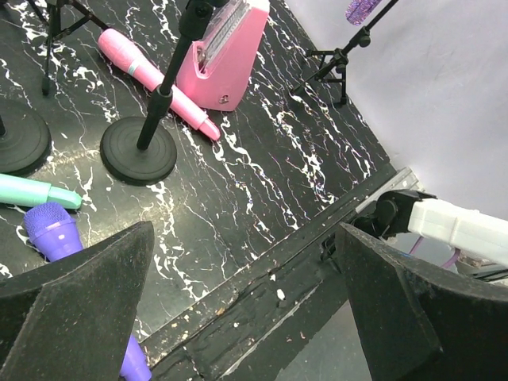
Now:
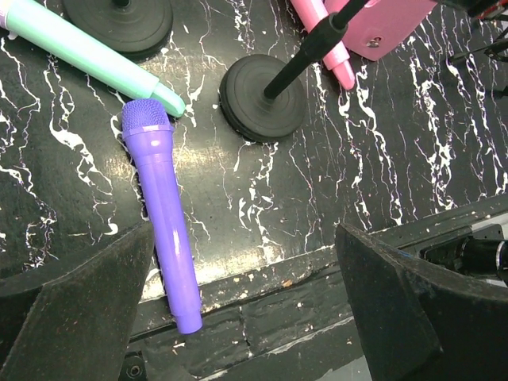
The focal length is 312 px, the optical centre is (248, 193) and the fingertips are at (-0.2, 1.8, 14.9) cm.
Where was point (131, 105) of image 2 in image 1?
[30, 213]
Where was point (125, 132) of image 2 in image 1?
[32, 237]
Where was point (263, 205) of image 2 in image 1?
[176, 254]
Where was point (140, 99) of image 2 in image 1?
[38, 205]
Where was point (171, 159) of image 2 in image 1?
[81, 244]
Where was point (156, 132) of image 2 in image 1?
[60, 227]
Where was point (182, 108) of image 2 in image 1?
[79, 200]
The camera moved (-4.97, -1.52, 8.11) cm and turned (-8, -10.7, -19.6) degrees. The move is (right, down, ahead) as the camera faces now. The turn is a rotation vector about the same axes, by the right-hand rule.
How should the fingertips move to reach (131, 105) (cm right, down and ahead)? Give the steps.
In image 1: (30, 213)
Lens distortion: small, but the parallax is too slight for a reliable depth
Depth by eye ≈ 28.9 cm
Right of the camera = (x - centre x) * depth / focal length = (131 - 248) * 28.9 / 312 = -10.8 cm
Down from the camera = (y - centre y) * depth / focal length = (105 - 193) * 28.9 / 312 = -8.2 cm
Offset = (right, down, depth) - fingertips = (-10.8, -8.2, 28.9) - (-0.2, 1.8, 14.9) = (-10.6, -10.0, 14.0) cm
Between the fingers? no
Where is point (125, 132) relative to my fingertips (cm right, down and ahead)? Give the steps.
In image 1: (32, 237)
Lens distortion: small, but the parallax is too slight for a reliable depth
Depth by eye ≈ 28.9 cm
Right of the camera = (x - centre x) * depth / focal length = (125 - 248) * 28.9 / 312 = -11.4 cm
Down from the camera = (y - centre y) * depth / focal length = (132 - 193) * 28.9 / 312 = -5.7 cm
Offset = (right, down, depth) - fingertips = (-11.4, -5.7, 28.9) - (-0.2, 1.8, 14.9) = (-11.2, -7.5, 14.0) cm
Between the fingers? no
